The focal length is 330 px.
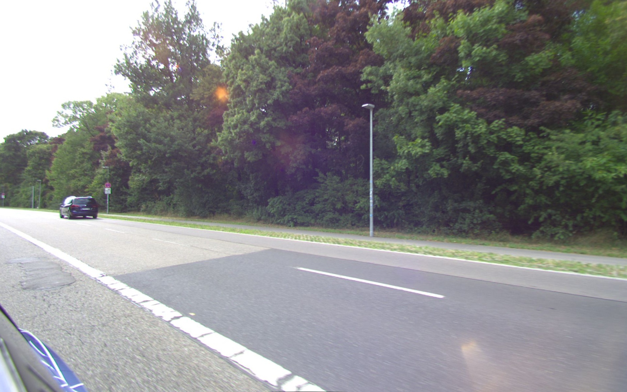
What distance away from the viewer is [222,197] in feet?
88.7

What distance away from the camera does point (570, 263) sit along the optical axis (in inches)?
289

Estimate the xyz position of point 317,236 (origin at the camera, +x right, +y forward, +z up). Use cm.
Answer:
(38, 1347, -167)

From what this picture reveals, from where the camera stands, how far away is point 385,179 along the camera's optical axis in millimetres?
16950

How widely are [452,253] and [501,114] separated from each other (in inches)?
221

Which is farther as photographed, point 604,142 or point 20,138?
point 20,138

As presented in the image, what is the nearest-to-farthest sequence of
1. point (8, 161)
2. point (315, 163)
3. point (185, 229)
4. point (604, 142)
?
point (604, 142) < point (185, 229) < point (315, 163) < point (8, 161)

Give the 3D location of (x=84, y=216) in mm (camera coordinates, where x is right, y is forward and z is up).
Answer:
(-16049, 23350, -1468)

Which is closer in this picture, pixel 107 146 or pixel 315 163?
pixel 315 163

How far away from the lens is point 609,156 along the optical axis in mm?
10013

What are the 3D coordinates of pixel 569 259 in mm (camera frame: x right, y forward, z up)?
(6299, 7858, -1516)

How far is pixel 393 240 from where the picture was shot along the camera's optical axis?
12.1m

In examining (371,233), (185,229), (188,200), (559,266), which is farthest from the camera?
(188,200)

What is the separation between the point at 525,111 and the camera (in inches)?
441

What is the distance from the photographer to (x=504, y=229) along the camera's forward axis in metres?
12.8

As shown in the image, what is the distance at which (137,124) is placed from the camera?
25.6 m

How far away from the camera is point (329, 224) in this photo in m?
17.9

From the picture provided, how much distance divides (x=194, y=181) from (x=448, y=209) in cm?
2125

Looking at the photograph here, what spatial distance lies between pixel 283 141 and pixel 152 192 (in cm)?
2658

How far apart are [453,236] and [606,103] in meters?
6.53

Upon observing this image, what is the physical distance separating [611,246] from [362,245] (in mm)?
7473

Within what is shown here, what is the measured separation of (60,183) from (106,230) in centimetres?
4480

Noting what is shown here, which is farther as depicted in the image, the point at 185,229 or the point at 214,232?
the point at 185,229
